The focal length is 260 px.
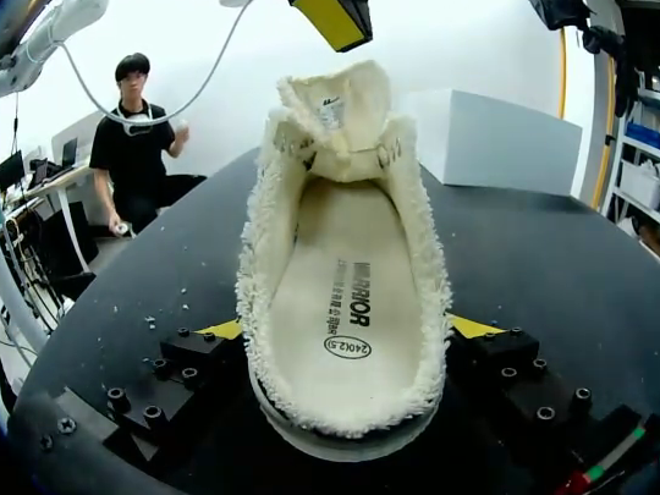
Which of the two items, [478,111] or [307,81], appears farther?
[478,111]

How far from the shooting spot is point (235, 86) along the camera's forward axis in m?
1.188

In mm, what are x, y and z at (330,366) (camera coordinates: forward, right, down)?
(83, 0, 41)

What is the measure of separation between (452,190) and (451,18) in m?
1.409

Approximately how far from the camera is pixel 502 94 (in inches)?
43.38

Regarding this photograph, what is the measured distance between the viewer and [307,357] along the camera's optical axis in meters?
0.085

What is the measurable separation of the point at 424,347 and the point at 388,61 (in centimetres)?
148.3

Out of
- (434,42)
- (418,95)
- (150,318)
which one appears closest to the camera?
(150,318)

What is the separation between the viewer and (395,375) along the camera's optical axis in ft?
0.248

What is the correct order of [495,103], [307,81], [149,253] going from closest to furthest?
[307,81] → [149,253] → [495,103]

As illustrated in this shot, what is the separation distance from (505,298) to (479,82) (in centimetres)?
156.2

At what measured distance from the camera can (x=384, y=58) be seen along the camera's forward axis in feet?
3.584

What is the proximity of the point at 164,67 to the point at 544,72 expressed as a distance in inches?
97.38

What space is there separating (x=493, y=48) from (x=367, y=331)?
1738mm

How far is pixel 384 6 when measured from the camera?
90.6cm

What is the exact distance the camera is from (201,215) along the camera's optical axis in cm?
26.1

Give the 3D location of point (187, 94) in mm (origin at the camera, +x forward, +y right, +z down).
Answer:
(1193, -895, -895)

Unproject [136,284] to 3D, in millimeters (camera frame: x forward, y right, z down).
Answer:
(158, -151, 31)

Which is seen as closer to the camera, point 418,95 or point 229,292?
point 229,292

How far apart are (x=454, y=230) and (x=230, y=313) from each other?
0.200 metres

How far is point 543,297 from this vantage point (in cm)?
13.4

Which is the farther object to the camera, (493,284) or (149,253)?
(149,253)

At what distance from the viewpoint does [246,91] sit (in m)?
1.207
